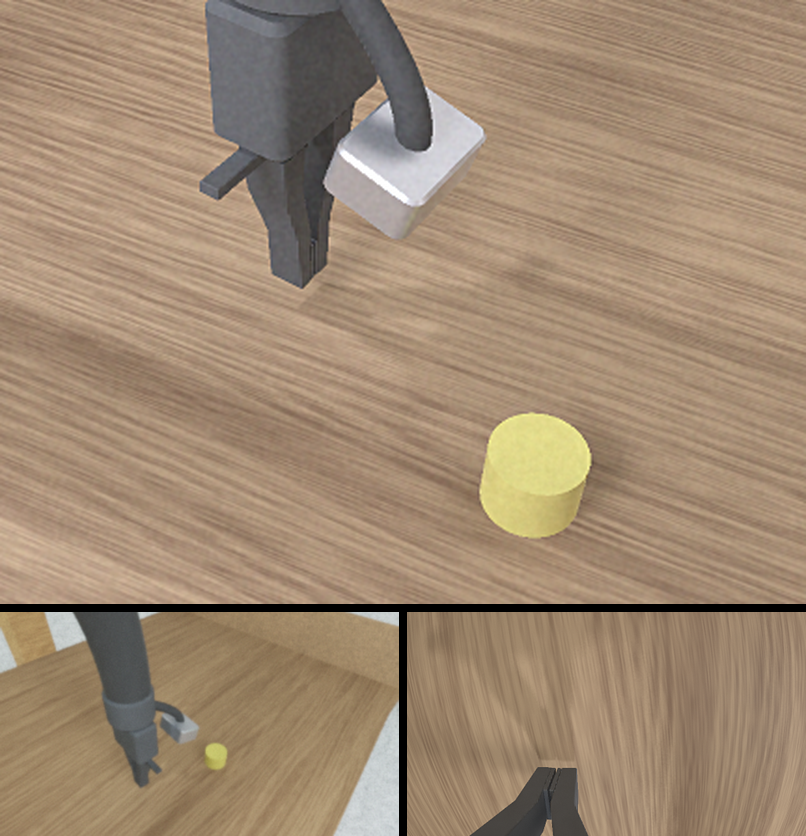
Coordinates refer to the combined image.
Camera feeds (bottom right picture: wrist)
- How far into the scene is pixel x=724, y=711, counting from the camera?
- about 4.7 inches
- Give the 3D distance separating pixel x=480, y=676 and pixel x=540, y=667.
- about 1.5 inches
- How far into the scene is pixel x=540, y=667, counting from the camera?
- about 4.4 inches
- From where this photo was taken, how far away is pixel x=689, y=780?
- about 5.2 inches
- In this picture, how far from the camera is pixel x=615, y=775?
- about 5.1 inches
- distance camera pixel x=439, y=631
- about 4.0 inches
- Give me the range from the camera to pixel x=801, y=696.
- about 4.6 inches
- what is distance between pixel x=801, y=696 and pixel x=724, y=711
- about 2.9 inches
